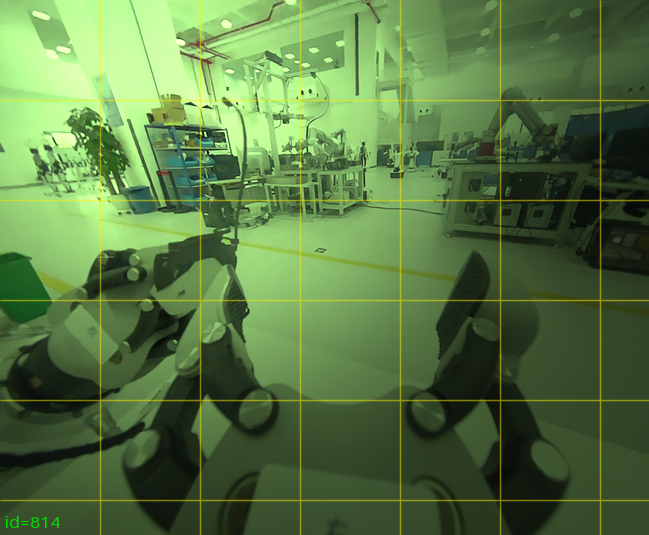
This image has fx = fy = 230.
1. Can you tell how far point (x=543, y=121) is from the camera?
2.53 metres
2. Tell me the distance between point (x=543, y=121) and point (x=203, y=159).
5.83 metres
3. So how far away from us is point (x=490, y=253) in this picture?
2.55 metres
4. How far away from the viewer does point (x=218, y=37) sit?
6.29 metres
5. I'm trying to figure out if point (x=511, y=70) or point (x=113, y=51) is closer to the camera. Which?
point (x=113, y=51)
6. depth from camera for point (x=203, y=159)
4.93 metres
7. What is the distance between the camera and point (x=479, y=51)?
5.78 metres
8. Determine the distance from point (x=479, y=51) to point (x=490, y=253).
6.31 metres
